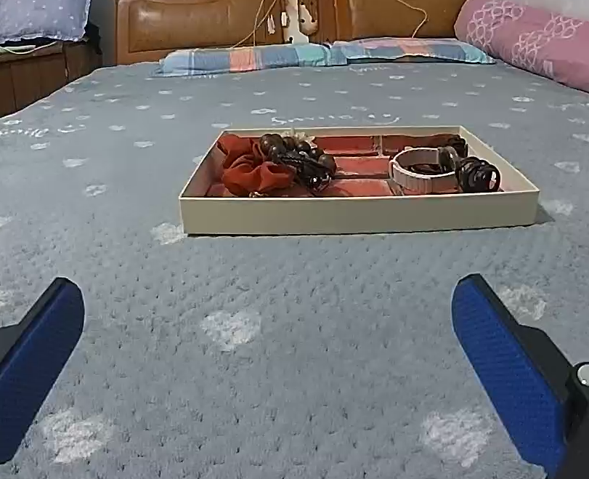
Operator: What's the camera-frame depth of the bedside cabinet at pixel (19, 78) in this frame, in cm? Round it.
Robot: 160 cm, roughly.
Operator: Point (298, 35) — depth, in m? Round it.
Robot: Point (298, 35) sits about 1.84 m away.
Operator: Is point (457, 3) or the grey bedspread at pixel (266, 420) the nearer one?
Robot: That's the grey bedspread at pixel (266, 420).
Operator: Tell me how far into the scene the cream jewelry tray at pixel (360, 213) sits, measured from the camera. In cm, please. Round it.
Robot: Depth: 38 cm.
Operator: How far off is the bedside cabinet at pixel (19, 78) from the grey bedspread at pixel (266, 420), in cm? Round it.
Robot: That's roughly 198 cm.
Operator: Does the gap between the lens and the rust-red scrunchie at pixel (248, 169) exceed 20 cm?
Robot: yes
